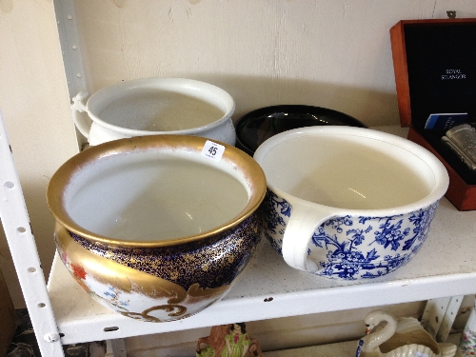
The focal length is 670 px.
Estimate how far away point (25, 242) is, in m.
0.752
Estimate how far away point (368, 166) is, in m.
0.979
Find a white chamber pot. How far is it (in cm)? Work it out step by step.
Pixel: (155, 110)
Edge pixels: (73, 110), (233, 109)
Span in the image = sqrt((233 - 73)^2 + (110 - 109)^2) = 160 px
Physical span: about 24.3 cm
Depth = focal length * physical span / span in the image = 670 * 24.3 / 160 = 101.8 cm
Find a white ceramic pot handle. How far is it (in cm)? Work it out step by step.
Pixel: (303, 234)
Edge pixels: (294, 267), (312, 204)
Span in the image = sqrt((312 - 294)^2 + (267 - 204)^2) = 66 px
Physical span: about 7.6 cm
Depth = focal length * physical span / span in the image = 670 * 7.6 / 66 = 77.2 cm
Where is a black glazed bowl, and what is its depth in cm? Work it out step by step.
Pixel: (285, 122)
Edge pixels: (236, 130), (361, 122)
Span in the image = sqrt((361 - 236)^2 + (130 - 122)^2) = 125 px
Physical span: about 20.6 cm
Depth = focal length * physical span / span in the image = 670 * 20.6 / 125 = 110.4 cm
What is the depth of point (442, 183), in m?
0.843
